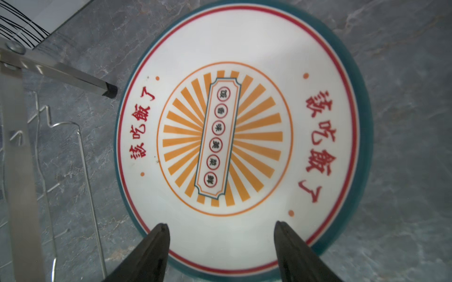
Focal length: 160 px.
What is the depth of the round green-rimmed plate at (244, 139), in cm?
12.4
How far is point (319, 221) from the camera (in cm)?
9.5
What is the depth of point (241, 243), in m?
0.115
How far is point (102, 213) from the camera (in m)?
0.184
